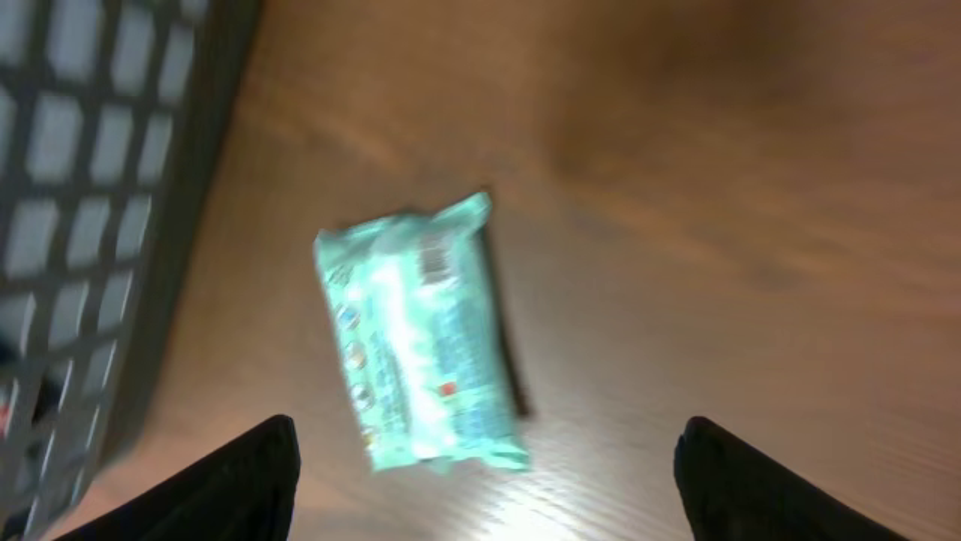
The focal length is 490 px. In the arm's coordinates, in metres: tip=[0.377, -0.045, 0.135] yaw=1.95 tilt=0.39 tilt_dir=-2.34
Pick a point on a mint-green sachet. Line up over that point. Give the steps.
Mint-green sachet: at (401, 265)
Going straight down, the gripper lands at: (531, 311)
Error right in the image ≈ -0.061 m
Error up in the image ≈ 0.022 m
Image right, in the arm's axes = (cos(yaw), sin(yaw)) = (cos(1.95), sin(1.95)) = (-0.370, 0.929)
Image up, in the arm's axes = (-sin(yaw), cos(yaw)) = (-0.929, -0.370)
Move = error right × image right + error up × image up = -0.061 × (-0.370, 0.929) + 0.022 × (-0.929, -0.370) = (0.002, -0.065) m
New position = tip + move = (0.377, -0.045) + (0.002, -0.065) = (0.379, -0.110) m
Length of the move = √(0.002² + (-0.065)²) = 0.065 m
Lined up already (within 0.02 m)? 0.065 ≥ 0.02, so no
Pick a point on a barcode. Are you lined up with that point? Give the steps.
Barcode: at (436, 254)
Going straight down, the gripper lands at: (531, 311)
Error right in the image ≈ -0.045 m
Error up in the image ≈ 0.028 m
Image right, in the arm's axes = (cos(yaw), sin(yaw)) = (cos(1.95), sin(1.95)) = (-0.370, 0.929)
Image up, in the arm's axes = (-sin(yaw), cos(yaw)) = (-0.929, -0.370)
Move = error right × image right + error up × image up = -0.045 × (-0.370, 0.929) + 0.028 × (-0.929, -0.370) = (-0.009, -0.052) m
New position = tip + move = (0.377, -0.045) + (-0.009, -0.052) = (0.368, -0.097) m
Length of the move = √((-0.009)² + (-0.052)²) = 0.053 m
Lined up (within 0.02 m)? 0.053 ≥ 0.02, so no
